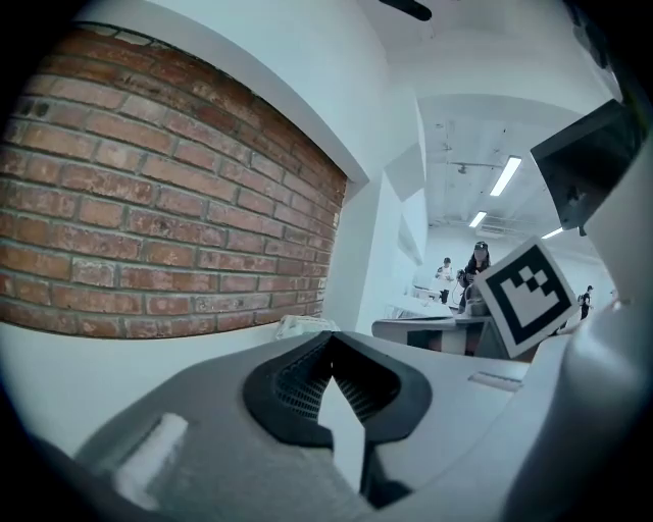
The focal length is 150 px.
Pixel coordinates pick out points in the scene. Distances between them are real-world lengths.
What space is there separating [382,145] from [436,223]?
170.88 inches

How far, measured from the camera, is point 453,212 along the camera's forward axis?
347.2 cm

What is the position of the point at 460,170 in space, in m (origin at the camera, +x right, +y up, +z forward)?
(2.286, 1.548, 1.957)

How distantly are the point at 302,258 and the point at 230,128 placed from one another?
469mm

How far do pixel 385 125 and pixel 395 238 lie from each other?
61.8 cm

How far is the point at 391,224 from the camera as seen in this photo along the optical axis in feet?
2.57

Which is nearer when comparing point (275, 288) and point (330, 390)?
point (330, 390)

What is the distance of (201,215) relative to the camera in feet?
0.95

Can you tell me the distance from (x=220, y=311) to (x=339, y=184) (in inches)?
26.98

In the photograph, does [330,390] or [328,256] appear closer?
[330,390]

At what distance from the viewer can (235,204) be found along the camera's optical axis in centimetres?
34.8

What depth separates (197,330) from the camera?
0.30 meters

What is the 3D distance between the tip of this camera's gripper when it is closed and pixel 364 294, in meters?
0.56

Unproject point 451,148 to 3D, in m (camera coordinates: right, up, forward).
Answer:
(1.823, 1.660, 1.620)

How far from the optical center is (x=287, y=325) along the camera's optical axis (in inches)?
15.07

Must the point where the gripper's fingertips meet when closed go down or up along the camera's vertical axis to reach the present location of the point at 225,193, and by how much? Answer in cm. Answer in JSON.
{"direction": "up", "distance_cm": 21.9}

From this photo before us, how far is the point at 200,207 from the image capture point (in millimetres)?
283

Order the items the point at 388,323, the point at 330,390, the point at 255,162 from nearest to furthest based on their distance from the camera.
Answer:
the point at 388,323, the point at 330,390, the point at 255,162

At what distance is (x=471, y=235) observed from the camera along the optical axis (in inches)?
130.74

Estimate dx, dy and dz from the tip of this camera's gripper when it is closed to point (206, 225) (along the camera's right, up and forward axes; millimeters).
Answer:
(-295, 133, 193)

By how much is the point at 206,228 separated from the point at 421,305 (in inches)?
69.70

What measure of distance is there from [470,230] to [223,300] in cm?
525.7

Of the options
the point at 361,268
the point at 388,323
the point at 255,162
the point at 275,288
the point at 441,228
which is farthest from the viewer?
the point at 441,228

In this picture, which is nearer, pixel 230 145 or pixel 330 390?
pixel 330 390

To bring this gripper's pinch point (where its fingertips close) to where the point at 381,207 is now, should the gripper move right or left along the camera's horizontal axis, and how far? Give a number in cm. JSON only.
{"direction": "right", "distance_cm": 22.6}

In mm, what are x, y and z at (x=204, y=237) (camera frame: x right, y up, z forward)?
(-292, 54, 303)

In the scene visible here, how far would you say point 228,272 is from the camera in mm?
364
